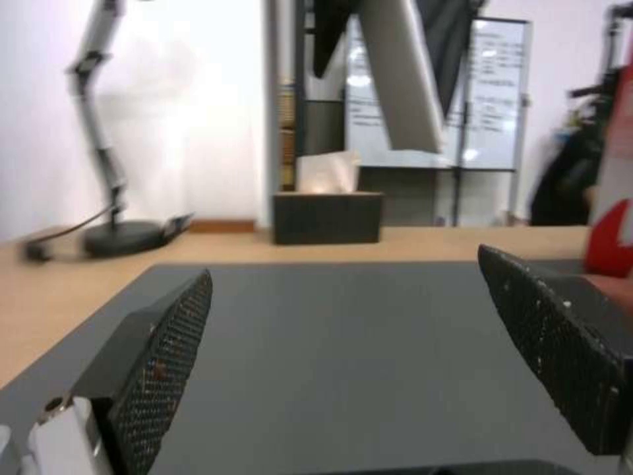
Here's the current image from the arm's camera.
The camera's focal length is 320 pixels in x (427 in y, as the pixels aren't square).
Operator: Which is nearest the camera out of the spot at pixel (299, 220) and the spot at pixel (461, 28)? Reply in plain English.
Robot: The spot at pixel (299, 220) is nearer the lens.
Operator: Taking depth into account, what's the distance between the spot at pixel (151, 51) and the spot at pixel (442, 307)? Reply in plain English.
Robot: About 72.1 cm.
Operator: I want to know how far the spot at pixel (323, 315) is from the spot at pixel (578, 33). Reply in plain English.
Robot: About 313.8 cm apart.
Operator: What is the distance between the camera and the spot at pixel (323, 315)? Reply in plain English.
Robot: Around 36.4 cm.
Operator: distance the spot at pixel (407, 122) and the spot at pixel (299, 220)
Reply in plain English.
Robot: Looks like 66.0 cm.
